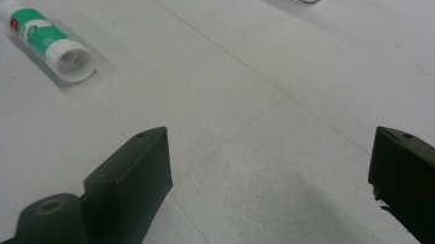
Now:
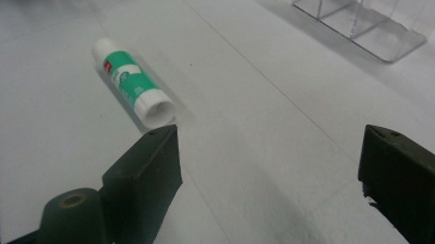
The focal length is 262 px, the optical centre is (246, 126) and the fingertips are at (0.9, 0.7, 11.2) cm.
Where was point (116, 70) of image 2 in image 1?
[23, 26]
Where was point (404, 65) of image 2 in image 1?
[325, 4]
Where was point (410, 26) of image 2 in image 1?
out of view
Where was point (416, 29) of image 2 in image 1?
out of view
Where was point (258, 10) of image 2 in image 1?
out of view
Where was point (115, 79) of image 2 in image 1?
[23, 35]
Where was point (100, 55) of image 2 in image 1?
[4, 14]
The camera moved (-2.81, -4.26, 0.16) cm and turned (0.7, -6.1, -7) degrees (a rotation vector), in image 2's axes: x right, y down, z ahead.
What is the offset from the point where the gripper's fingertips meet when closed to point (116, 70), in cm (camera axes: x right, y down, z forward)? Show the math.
Same point in image 1: (23, 26)
Lens distortion: small
Without the rotation = (23, 26) rotated by (-0.7, 6.1, 7) degrees = (80, 14)
Shift in y = 14 - 70 = -56 px
Pixels from centre = 14 - 126 = -112 px
Depth = (focal length * move down - pixels from centre * move ahead) / shift = (262 * (-4.26) - (-112) * 0.16) / (-56) = (-1116.12 - (-17.92)) / (-56) = -1098.2 / (-56) = 19.6 cm
Right of the camera = (x - centre x) * depth / focal length = (116 - 246) * 19.6 / 262 = -9.7 cm
Down from the camera = (y - centre y) * depth / focal length = (70 - 126) * 19.6 / 262 = -4.2 cm
From the fingertips = (right, down, depth) - fingertips = (-9.7, -4.2, 19.6) - (0.9, 0.7, 11.2) = (-10.6, -4.9, 8.4) cm
If I closed now, would that point be between the fingertips? no
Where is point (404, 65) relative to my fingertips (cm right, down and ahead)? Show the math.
Same point in image 1: (325, 4)
Lens distortion: small
Without the rotation = (325, 4) rotated by (-0.7, 6.1, 7) degrees = (371, 15)
Shift in y = 15 - 65 = -50 px
Pixels from centre = 15 - 126 = -111 px
Depth = (focal length * move down - pixels from centre * move ahead) / shift = (262 * (-4.26) - (-111) * 0.16) / (-50) = (-1116.12 - (-17.76)) / (-50) = -1098.36 / (-50) = 22.0 cm
Right of the camera: about 13.4 cm
Down from the camera: about -5.2 cm
From the fingertips = (right, down, depth) - fingertips = (13.4, -5.2, 22.0) - (0.9, 0.7, 11.2) = (12.5, -5.9, 10.8) cm
If I closed now, would that point be between the fingertips? no
